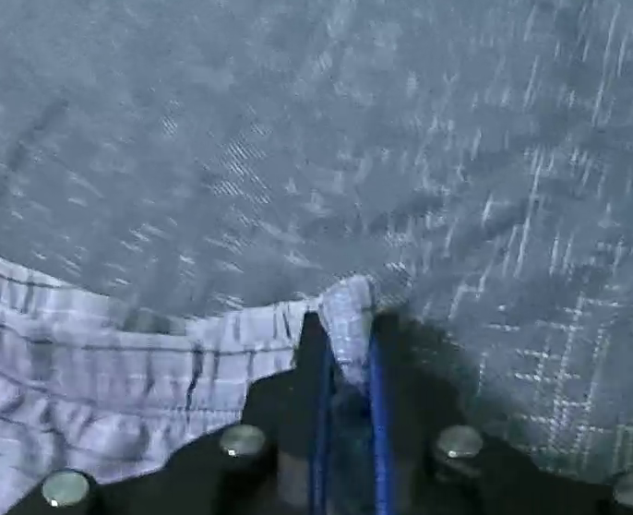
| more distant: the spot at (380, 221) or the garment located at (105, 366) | The spot at (380, 221) |
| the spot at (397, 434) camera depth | 83mm |
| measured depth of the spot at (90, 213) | 210mm |
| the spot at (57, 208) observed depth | 218mm |
